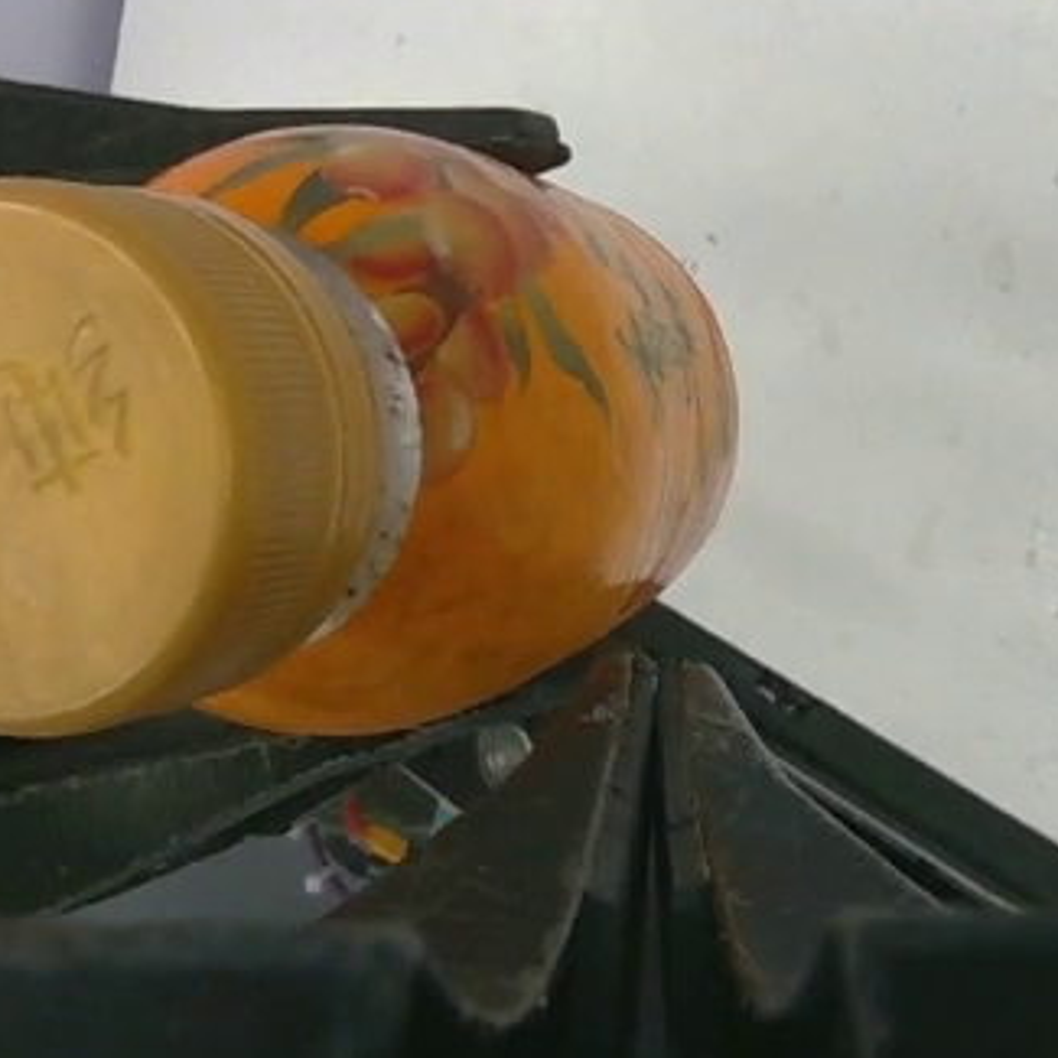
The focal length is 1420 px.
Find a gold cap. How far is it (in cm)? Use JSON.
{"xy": [79, 476], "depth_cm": 9.4}
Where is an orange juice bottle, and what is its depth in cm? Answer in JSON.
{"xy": [252, 437], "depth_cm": 9.3}
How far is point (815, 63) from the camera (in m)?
0.435
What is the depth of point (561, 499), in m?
0.131
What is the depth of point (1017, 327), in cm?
40.1
